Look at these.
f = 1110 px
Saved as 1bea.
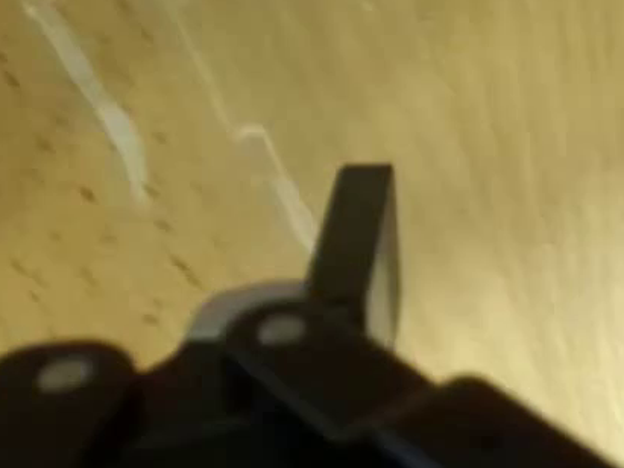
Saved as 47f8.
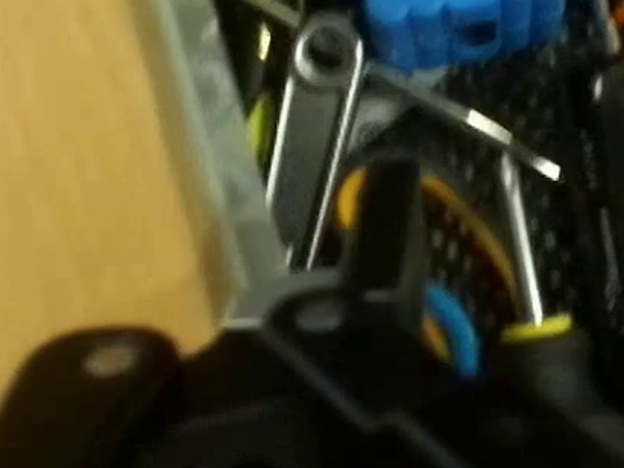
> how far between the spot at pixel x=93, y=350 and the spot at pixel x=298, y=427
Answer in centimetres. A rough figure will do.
2
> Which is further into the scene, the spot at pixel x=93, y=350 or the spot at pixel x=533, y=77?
spot at pixel x=533, y=77
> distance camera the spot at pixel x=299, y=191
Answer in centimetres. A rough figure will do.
26
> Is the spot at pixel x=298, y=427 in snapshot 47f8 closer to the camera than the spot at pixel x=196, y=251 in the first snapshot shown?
Yep.
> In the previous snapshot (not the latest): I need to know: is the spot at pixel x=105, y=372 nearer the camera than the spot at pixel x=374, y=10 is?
Yep.
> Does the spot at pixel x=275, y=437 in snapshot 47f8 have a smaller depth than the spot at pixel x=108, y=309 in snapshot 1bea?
Yep.
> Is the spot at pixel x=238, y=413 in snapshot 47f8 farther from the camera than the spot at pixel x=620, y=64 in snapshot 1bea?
Nope.
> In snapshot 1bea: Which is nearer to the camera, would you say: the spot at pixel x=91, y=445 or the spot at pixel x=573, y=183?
spot at pixel x=91, y=445
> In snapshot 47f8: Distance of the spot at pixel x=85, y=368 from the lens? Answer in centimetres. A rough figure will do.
11
